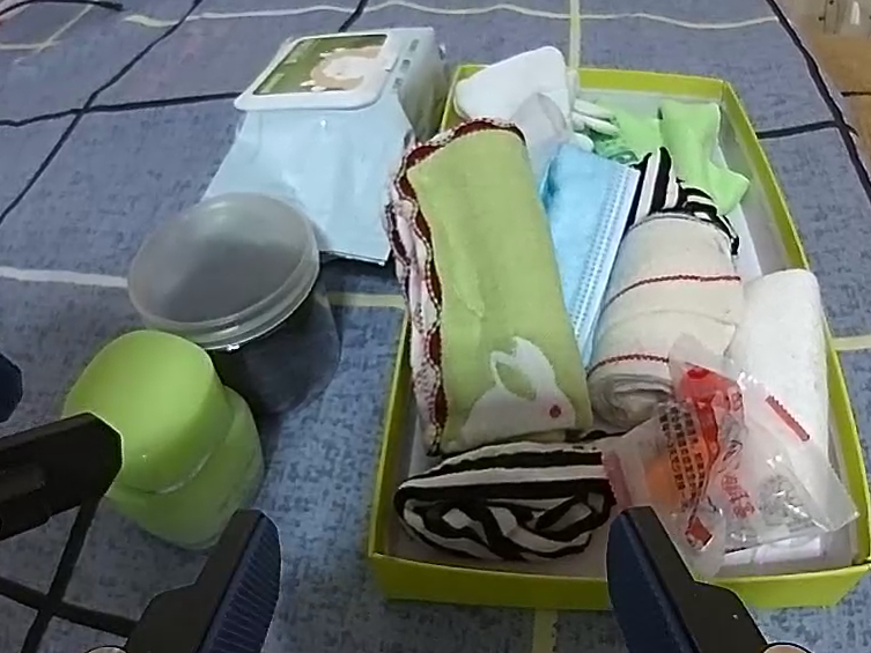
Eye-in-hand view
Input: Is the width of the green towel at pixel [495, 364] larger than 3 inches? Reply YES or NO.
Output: NO.
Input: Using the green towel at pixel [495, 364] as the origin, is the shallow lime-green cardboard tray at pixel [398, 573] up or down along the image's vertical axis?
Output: down
